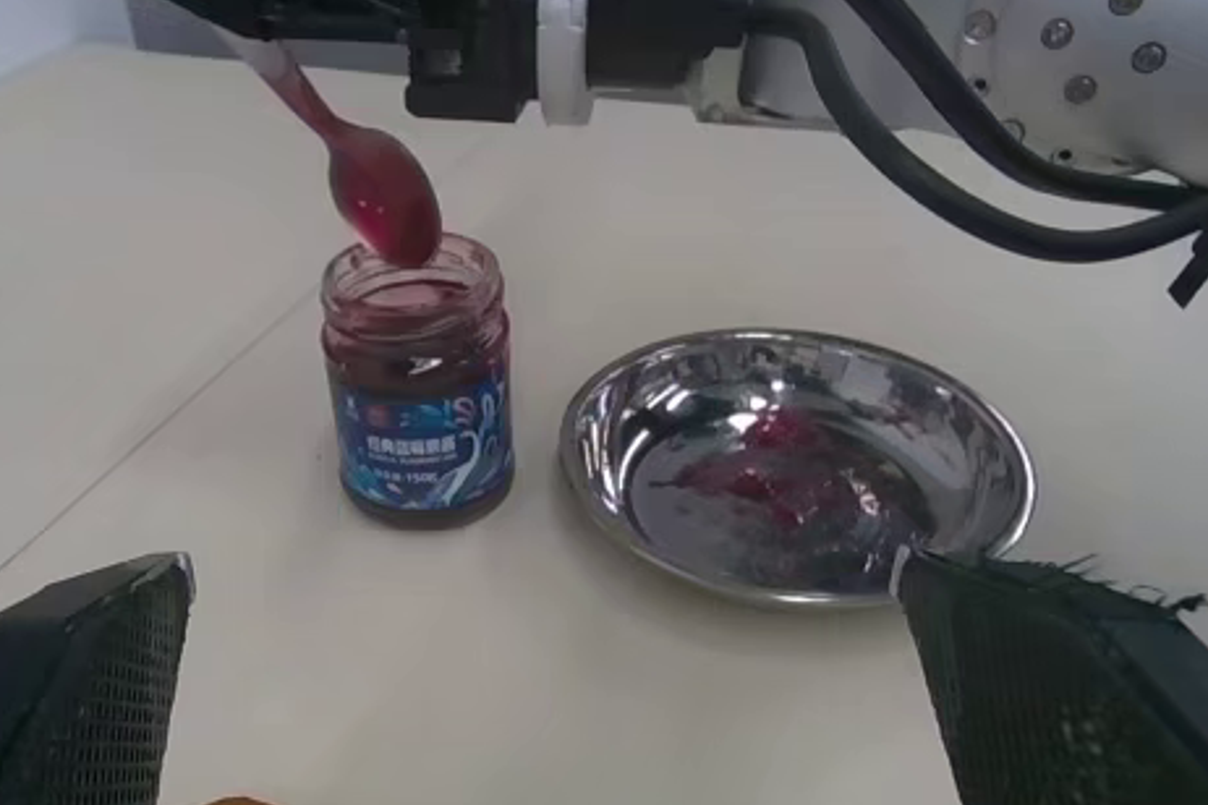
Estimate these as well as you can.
the open jam jar span across (cm) ... 5.3
dist the open jam jar to the round steel dish (cm) ... 16.7
camera range to the round steel dish (cm) ... 32.6
the open jam jar observed depth (cm) ... 28.9
physical length of the open jam jar (cm) ... 8.0
